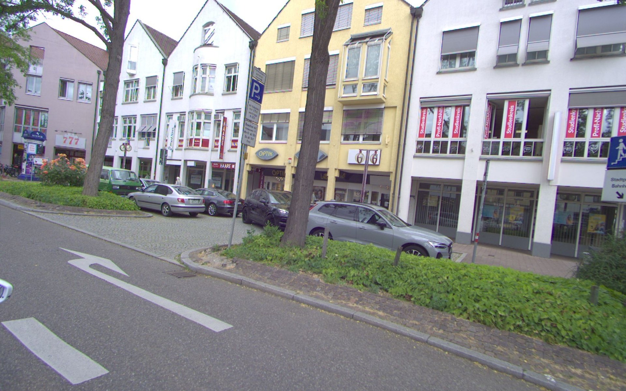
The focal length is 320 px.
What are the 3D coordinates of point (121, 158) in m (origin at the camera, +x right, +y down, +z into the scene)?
(-19.30, -4.41, 32.15)

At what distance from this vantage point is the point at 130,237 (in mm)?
8290

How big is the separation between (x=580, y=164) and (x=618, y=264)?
920cm

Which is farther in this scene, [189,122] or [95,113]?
[95,113]

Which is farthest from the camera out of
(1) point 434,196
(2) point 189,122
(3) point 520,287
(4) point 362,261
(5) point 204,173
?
(5) point 204,173

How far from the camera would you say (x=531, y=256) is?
14.1m

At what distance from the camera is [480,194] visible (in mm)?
17747

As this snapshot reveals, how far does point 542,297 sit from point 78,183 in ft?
60.2

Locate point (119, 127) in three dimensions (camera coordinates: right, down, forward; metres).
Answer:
(-19.37, -7.32, 31.96)

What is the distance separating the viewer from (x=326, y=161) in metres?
19.8

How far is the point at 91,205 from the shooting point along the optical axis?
1174 cm

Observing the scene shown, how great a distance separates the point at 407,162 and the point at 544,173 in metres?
6.06

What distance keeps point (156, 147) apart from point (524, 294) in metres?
30.3

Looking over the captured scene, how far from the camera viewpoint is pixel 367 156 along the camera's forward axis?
1603 centimetres

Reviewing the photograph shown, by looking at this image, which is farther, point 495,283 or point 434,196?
point 434,196

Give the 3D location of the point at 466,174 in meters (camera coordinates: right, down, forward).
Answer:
(7.43, -1.39, 15.69)

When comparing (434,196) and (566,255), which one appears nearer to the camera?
(566,255)

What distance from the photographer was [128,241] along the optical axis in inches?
308

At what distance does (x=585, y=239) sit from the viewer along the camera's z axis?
51.8 feet

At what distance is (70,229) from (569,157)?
21.3m

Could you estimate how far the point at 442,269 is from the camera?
543 centimetres

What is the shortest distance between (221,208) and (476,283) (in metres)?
13.9

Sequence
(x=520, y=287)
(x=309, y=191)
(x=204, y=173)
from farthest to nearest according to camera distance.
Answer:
(x=204, y=173) > (x=309, y=191) > (x=520, y=287)
